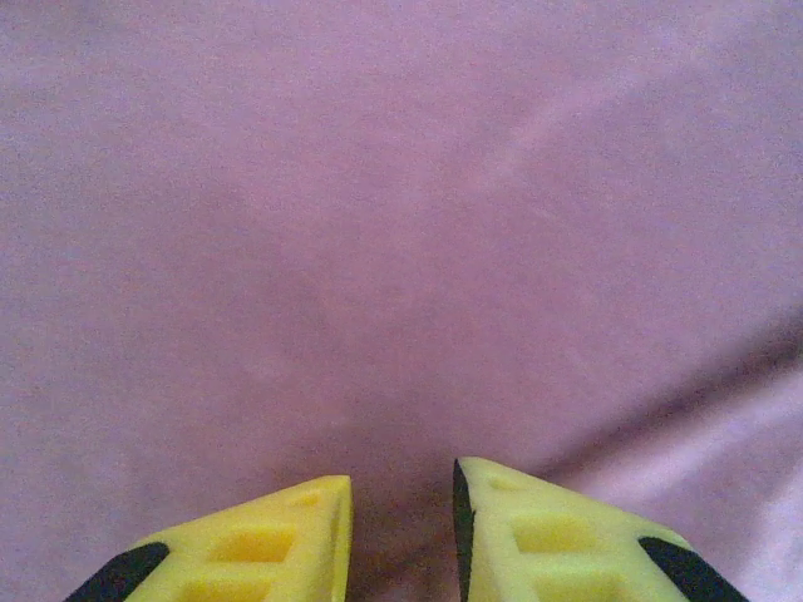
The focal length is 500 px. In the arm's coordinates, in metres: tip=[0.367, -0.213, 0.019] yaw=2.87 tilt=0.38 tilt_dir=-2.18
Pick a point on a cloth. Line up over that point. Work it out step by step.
Cloth: pixel (374, 241)
Spot straight below the gripper: (399, 474)
Error right in the picture ~ -0.004 m
Error up in the picture ~ 0.047 m
Picture right, in the arm's axes = (cos(yaw), sin(yaw)) = (cos(2.87), sin(2.87)) = (-0.963, 0.268)
Picture up, in the arm's axes = (-sin(yaw), cos(yaw)) = (-0.268, -0.963)
Move = error right * picture right + error up * picture up = -0.004 * (-0.963, 0.268) + 0.047 * (-0.268, -0.963) = (-0.009, -0.046) m
Goal = tip + move = (0.367, -0.213) + (-0.009, -0.046) = (0.358, -0.259) m
Length of the move = sqrt((-0.009)**2 + (-0.046)**2) = 0.047 m
Lined up to begin with (within 0.02 m)? 0.047 >= 0.02, so no
